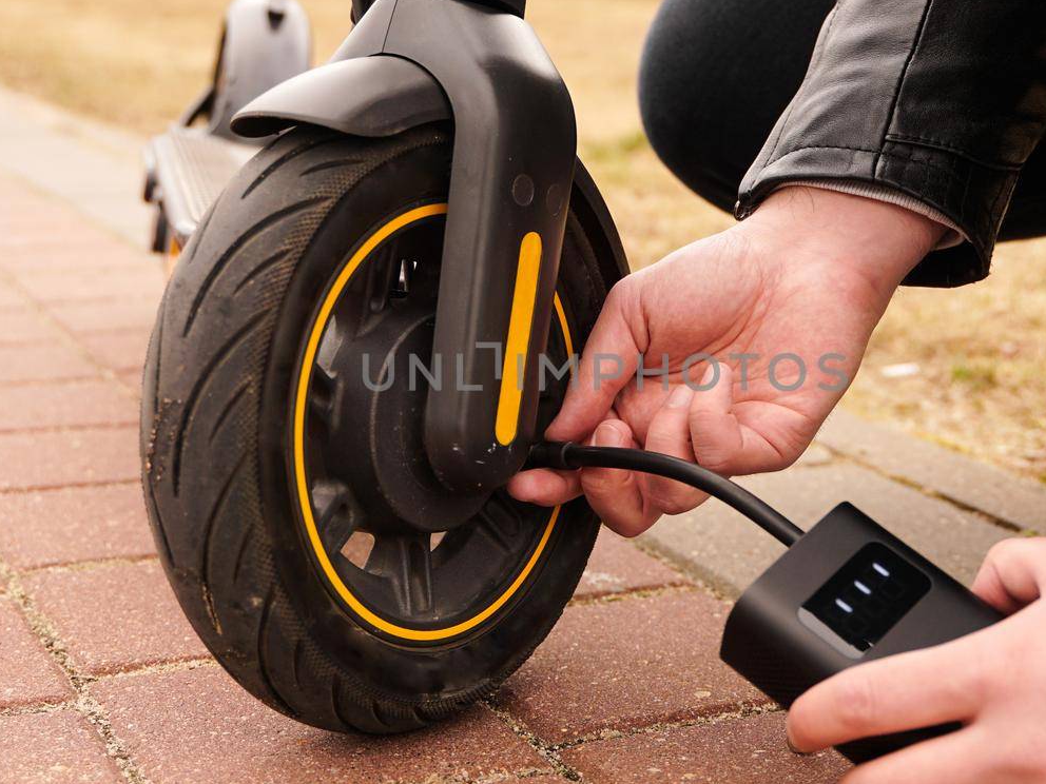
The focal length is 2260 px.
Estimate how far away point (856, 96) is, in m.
1.027
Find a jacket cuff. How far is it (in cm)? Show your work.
Location: (912, 178)
Edges: (757, 164), (1000, 218)
Size in the image = √((1000 − 757)² + (218 − 164)²) = 249 px
Physical size ≈ 11.3 cm
Depth = focal length × physical size ÷ size in the image = 2260 × 11.3 ÷ 249 = 102.6 cm
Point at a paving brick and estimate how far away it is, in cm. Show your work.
Location: (277, 748)
Edges: (116, 731), (544, 765)
Size in the image = √((544 − 116)² + (765 − 731)²) = 429 px
Physical size ≈ 18.1 cm
Depth = focal length × physical size ÷ size in the image = 2260 × 18.1 ÷ 429 = 95.4 cm
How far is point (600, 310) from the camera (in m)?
0.995
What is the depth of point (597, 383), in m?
0.985
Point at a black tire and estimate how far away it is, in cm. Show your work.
Location: (249, 442)
Edges: (285, 138), (345, 730)
Size in the image = √((345 − 285)² + (730 − 138)²) = 595 px
Physical size ≈ 22.9 cm
Depth = focal length × physical size ÷ size in the image = 2260 × 22.9 ÷ 595 = 87.0 cm
